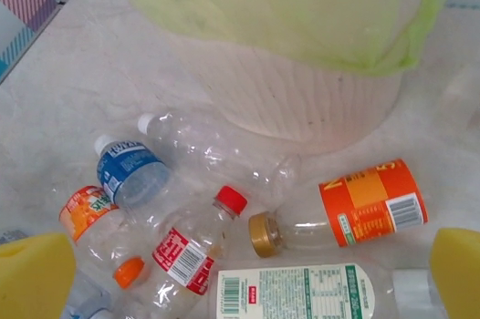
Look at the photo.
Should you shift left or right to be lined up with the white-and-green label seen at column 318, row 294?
right

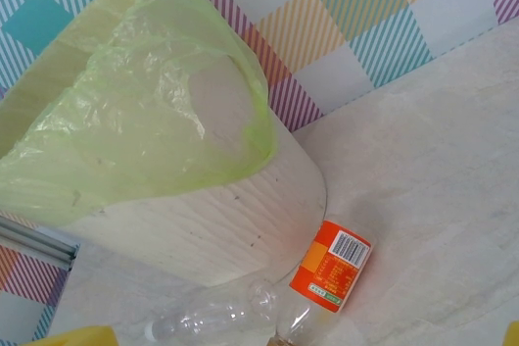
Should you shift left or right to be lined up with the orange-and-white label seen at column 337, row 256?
right

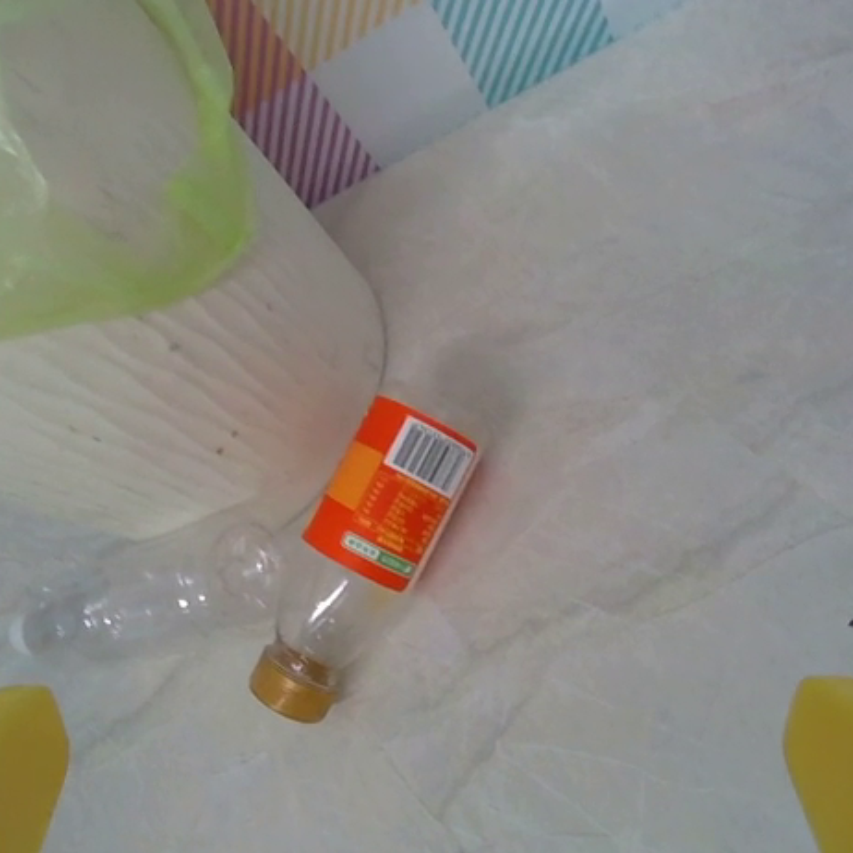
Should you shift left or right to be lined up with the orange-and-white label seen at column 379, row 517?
left

